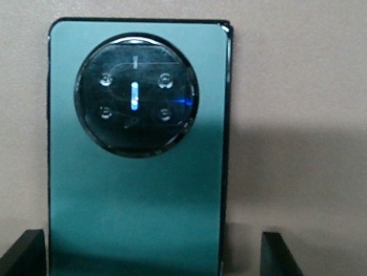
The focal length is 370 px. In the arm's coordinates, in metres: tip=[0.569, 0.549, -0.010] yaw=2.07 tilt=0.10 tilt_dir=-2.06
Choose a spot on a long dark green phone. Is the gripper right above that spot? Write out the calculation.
Long dark green phone: pixel (136, 190)
Going straight down, the gripper lands at: (156, 241)
Offset right in the picture ≈ -0.005 m
Offset up in the picture ≈ 0.028 m
Picture right, in the arm's axes = (cos(yaw), sin(yaw)) = (cos(2.07), sin(2.07)) = (-0.479, 0.878)
Picture up, in the arm's axes = (-sin(yaw), cos(yaw)) = (-0.878, -0.479)
Move = offset right × picture right + offset up × picture up = -0.005 × (-0.479, 0.878) + 0.028 × (-0.878, -0.479) = (-0.022, -0.018) m
New position = tip + move = (0.569, 0.549) + (-0.022, -0.018) = (0.547, 0.531) m
Distance to move = √((-0.022)² + (-0.018)²) = 0.028 m
Lined up (within 0.02 m)? 0.028 ≥ 0.02, so no
